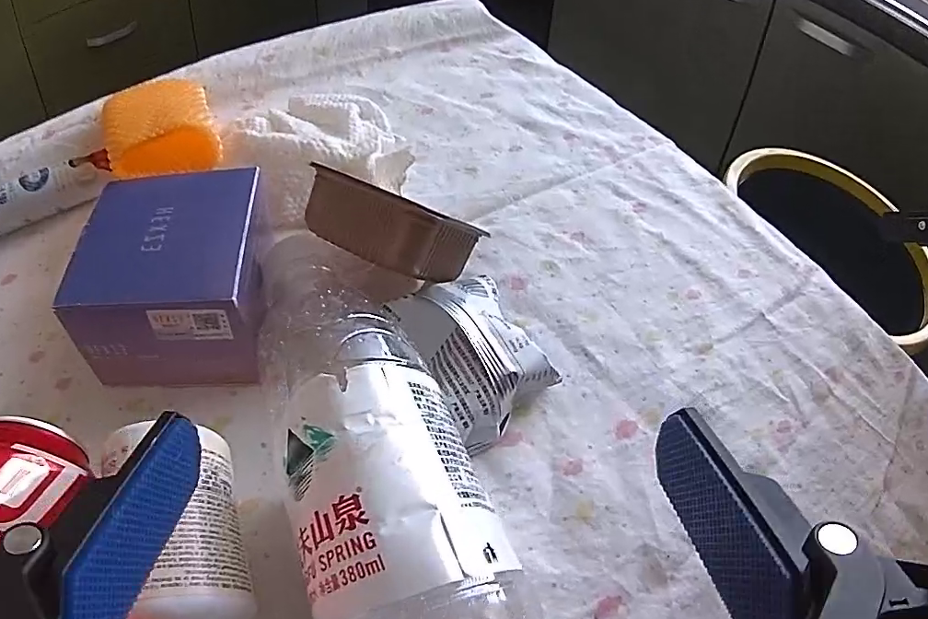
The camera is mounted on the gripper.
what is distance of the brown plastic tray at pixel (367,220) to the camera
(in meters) 0.221 meters
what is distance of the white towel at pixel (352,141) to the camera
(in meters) 0.316 meters
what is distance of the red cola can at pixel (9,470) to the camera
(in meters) 0.126 meters
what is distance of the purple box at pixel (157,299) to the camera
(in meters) 0.182 meters
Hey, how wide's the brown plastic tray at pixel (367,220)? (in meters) 0.028 meters
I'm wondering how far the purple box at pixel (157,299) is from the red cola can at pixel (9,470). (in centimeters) 7.9 centimeters
